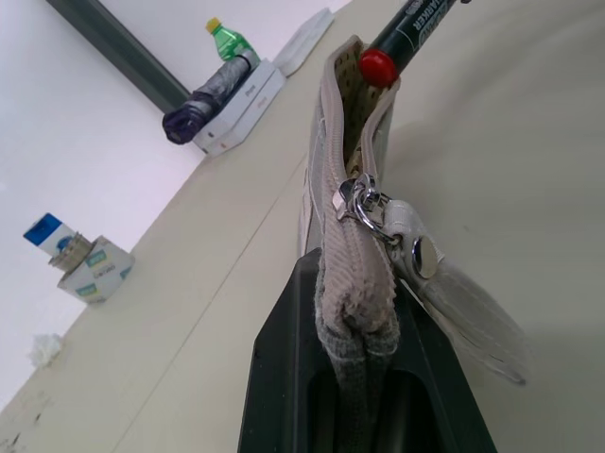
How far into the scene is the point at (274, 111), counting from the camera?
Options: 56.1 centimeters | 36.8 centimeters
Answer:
56.1 centimeters
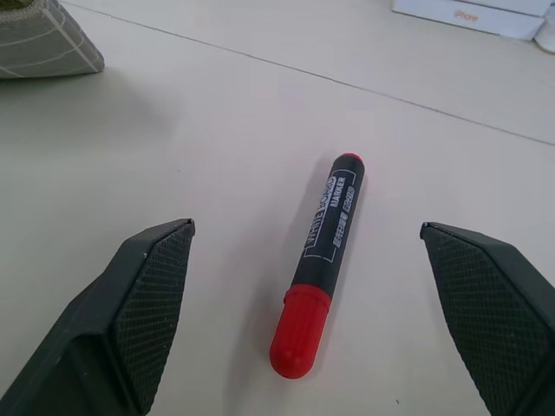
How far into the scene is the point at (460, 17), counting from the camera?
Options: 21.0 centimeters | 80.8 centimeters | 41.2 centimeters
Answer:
41.2 centimeters
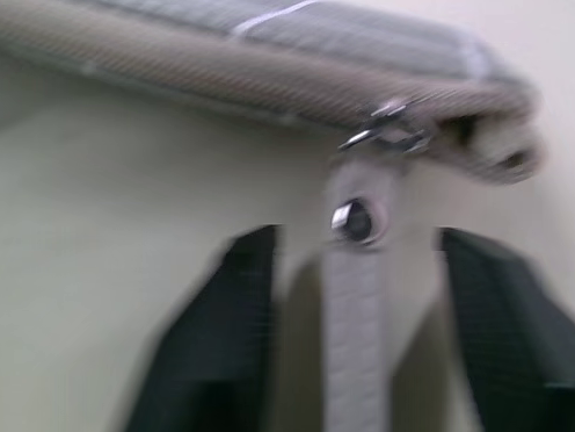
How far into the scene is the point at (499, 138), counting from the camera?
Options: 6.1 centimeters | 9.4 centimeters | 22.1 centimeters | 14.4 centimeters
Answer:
9.4 centimeters
